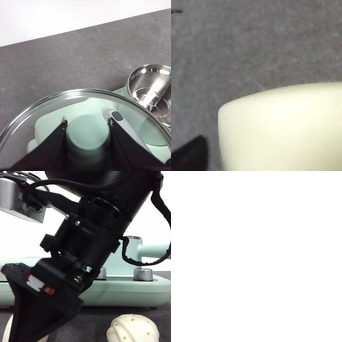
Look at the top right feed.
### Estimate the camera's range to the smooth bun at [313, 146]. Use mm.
The smooth bun at [313, 146] sits about 102 mm away.

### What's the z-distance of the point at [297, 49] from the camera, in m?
About 0.144 m.

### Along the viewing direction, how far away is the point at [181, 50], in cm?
About 15.1 cm.

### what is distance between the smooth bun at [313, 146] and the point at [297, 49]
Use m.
It comes to 0.052 m.

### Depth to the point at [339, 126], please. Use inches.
The depth is 4.0 in.

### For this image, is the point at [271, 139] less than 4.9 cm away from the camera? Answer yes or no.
no

